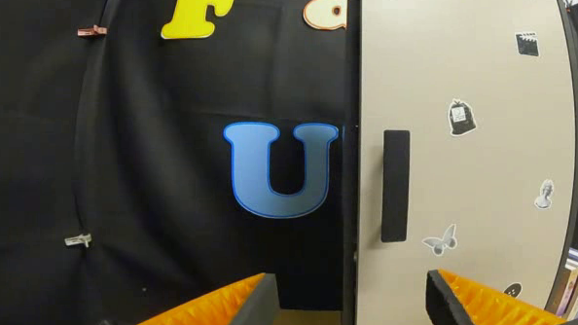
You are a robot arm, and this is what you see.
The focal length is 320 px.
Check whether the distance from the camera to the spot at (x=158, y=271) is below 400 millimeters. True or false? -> false
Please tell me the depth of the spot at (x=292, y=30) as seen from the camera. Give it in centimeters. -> 88.8
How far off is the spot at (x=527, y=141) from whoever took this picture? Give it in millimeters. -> 346
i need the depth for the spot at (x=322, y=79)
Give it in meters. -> 0.886
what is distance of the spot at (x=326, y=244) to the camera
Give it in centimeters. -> 90.2
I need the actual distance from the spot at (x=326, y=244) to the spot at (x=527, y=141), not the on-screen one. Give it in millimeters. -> 676
